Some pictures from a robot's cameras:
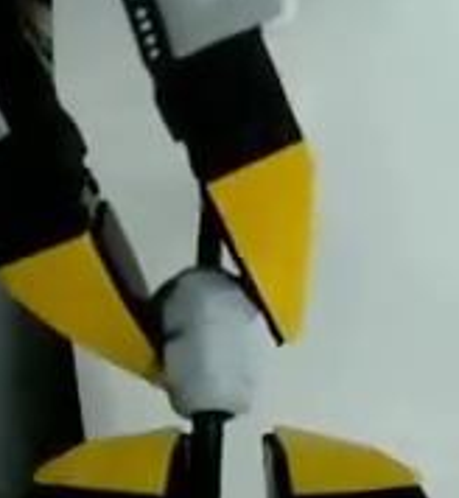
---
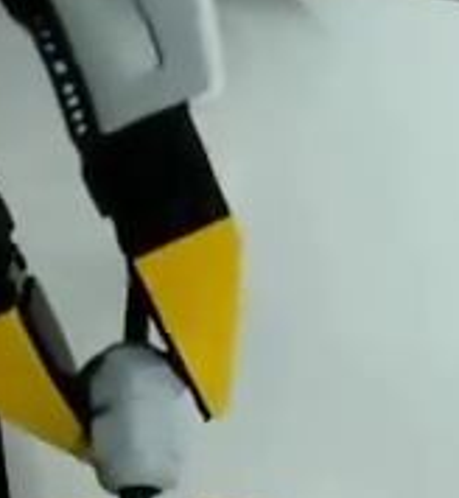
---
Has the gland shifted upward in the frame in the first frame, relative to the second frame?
yes

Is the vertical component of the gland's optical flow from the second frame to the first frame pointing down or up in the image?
up

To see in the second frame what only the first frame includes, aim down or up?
down

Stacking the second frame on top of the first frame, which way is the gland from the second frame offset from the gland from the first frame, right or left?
left

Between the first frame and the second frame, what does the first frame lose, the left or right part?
right

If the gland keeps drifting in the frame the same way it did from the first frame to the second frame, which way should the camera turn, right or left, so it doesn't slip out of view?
left

